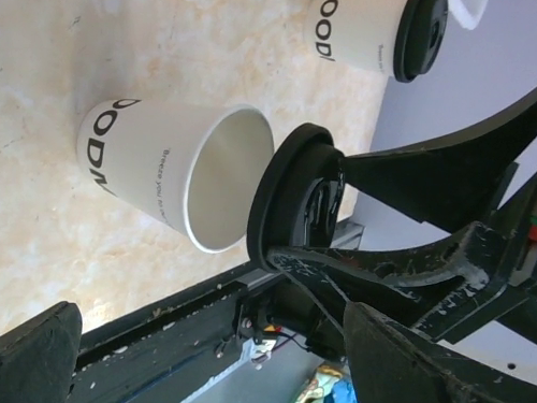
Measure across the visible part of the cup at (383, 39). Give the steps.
Real span ≈ 13.1 cm
Opposite edges: (305, 39), (441, 39)
Span in pixels = 441 - 305 = 136 px
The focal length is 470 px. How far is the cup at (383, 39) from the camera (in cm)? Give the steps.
Distance = focal length * real span / span in pixels = 470 * 13.1 / 136 = 45.3 cm
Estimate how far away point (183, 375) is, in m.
0.524
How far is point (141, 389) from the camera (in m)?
0.471
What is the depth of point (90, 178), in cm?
33.0
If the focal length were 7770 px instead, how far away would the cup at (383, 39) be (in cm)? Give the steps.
Distance = focal length * real span / span in pixels = 7770 * 13.1 / 136 = 748.4 cm
